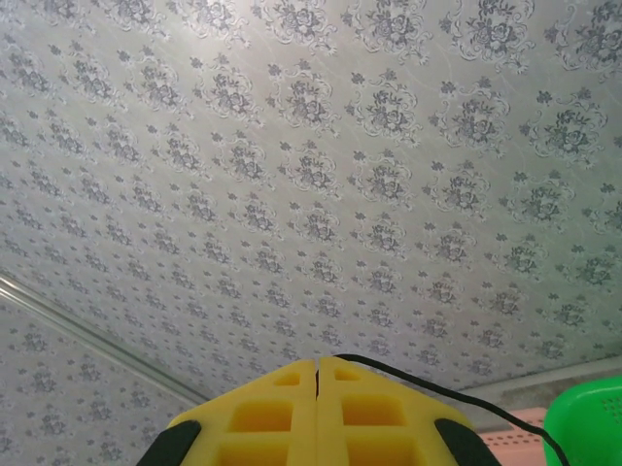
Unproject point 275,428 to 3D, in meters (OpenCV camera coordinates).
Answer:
(-0.007, 0.038, 0.073)

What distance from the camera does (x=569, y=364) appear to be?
58.8 centimetres

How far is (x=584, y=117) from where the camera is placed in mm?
352

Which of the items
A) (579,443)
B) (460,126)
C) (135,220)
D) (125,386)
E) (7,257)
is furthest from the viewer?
(125,386)

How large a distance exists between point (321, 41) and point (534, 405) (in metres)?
0.60

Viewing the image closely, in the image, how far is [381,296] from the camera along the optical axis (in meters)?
0.58

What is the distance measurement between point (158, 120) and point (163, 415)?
747 millimetres

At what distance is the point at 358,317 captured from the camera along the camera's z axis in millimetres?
629

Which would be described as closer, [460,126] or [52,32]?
[460,126]

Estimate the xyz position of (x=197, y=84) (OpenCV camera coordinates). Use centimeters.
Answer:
(-12.7, -16.5, 42.0)

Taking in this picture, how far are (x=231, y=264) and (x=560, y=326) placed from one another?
19.56 inches

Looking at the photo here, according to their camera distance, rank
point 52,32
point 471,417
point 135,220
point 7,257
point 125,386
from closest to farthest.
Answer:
point 52,32 < point 471,417 < point 135,220 < point 7,257 < point 125,386

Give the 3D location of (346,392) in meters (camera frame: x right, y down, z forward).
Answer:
(0.006, 0.030, 0.072)

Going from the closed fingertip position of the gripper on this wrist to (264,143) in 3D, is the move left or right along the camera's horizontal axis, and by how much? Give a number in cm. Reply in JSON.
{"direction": "left", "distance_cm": 5.7}

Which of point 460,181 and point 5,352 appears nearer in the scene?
point 460,181

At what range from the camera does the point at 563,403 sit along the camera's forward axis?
0.46 metres

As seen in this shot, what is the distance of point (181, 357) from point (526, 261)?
74.4 centimetres

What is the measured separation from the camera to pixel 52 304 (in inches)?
32.77

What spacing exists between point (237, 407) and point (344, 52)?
0.36 m

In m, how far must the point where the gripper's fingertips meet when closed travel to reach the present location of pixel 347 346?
0.62

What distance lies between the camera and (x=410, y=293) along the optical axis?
562mm

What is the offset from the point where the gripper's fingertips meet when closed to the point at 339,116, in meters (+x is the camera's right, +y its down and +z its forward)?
(0.028, -0.160, 0.313)

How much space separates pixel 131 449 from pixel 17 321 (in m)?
0.37

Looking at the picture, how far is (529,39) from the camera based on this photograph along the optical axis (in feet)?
1.05

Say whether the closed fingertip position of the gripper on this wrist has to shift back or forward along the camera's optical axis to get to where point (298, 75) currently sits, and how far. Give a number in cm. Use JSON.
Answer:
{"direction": "forward", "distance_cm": 29.3}

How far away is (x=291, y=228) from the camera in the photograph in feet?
1.74

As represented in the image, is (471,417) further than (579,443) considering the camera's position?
Yes
